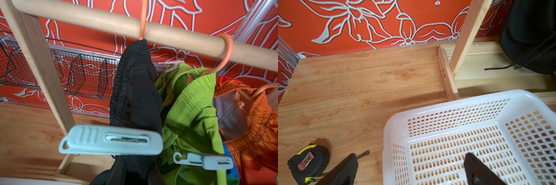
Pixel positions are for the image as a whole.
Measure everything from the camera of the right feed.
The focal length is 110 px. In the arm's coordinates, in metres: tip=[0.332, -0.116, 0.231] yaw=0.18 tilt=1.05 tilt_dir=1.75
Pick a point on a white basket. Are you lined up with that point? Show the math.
White basket: at (472, 101)
Where the gripper would land if it went straight down: (409, 168)
Error right in the picture ≈ 0.136 m
Error up in the picture ≈ 0.112 m
Picture right, in the arm's axes = (cos(yaw), sin(yaw)) = (cos(0.18), sin(0.18)) = (0.984, 0.179)
Picture up, in the arm's axes = (-sin(yaw), cos(yaw)) = (-0.179, 0.984)
Move = error right × picture right + error up × picture up = 0.136 × (0.984, 0.179) + 0.112 × (-0.179, 0.984) = (0.114, 0.135) m
New position = tip + move = (0.332, -0.116) + (0.114, 0.135) = (0.446, 0.019) m
Distance to move = √(0.114² + 0.135²) = 0.177 m
Lined up (within 0.02 m)? 0.177 ≥ 0.02, so no
